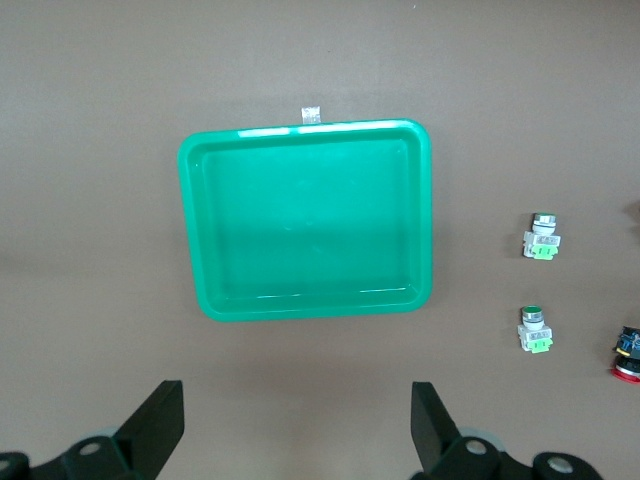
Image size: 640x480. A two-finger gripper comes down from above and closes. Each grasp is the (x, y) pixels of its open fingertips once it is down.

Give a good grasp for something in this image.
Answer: [[512, 329], [551, 324]]

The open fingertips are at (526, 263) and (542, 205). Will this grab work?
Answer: Yes

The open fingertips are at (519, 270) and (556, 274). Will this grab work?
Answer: No

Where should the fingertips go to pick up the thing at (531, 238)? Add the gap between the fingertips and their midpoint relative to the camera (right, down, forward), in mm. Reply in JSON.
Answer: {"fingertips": [[539, 207], [539, 260]], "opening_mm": 78, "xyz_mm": [307, -14, 547]}

